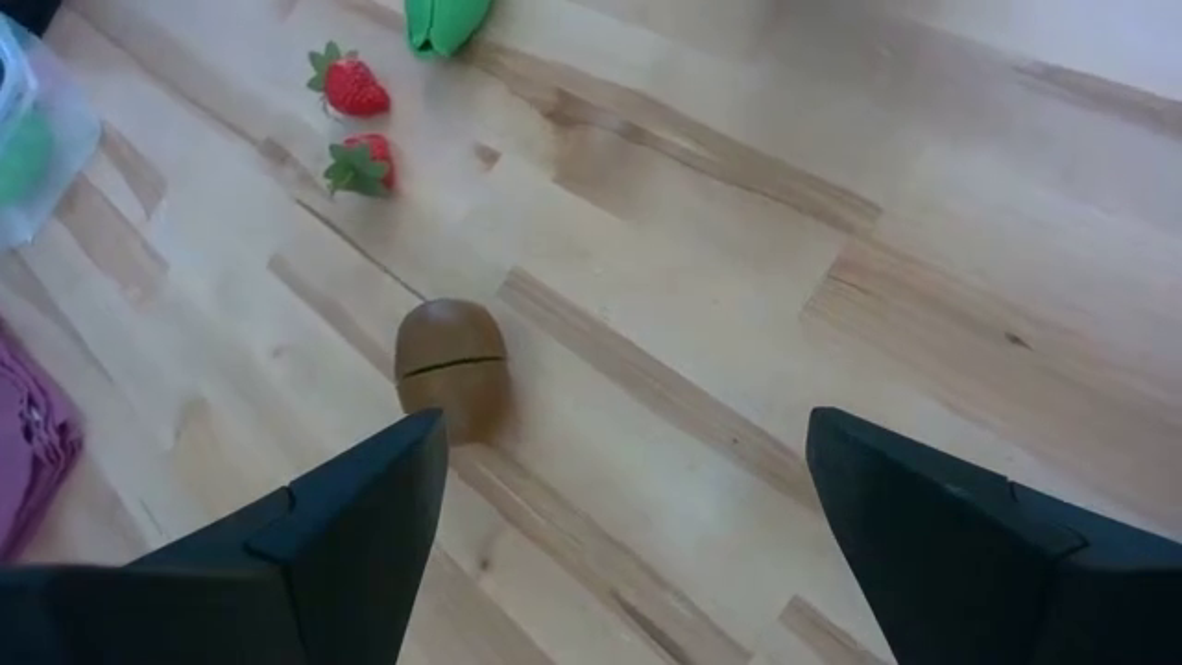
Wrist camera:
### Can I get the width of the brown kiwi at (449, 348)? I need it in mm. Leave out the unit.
47

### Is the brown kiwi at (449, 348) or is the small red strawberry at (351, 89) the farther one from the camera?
small red strawberry

